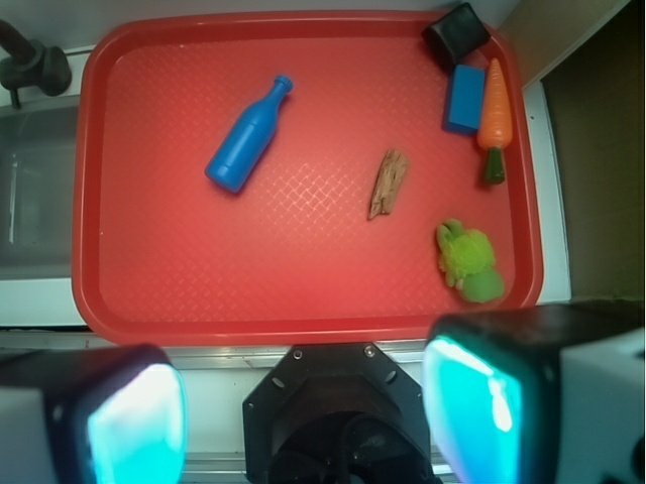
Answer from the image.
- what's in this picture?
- a top-down view of a red tray with a blue bottle, a bit of wood, a blue block, a black block, a toy carrot and a green broccoli-like toy on it, with dark gripper parts along the bottom edge.
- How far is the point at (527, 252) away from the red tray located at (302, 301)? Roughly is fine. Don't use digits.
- Twenty-one centimetres
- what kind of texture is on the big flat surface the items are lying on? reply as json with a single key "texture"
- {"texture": "fine embossed crisscross pattern"}
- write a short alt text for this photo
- a red tray seen from above, holding a blue bottle, a toy carrot, a piece of wood and a few other small objects.
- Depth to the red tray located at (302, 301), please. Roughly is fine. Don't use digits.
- Thirty centimetres
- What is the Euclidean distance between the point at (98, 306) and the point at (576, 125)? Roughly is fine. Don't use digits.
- Forty-seven centimetres
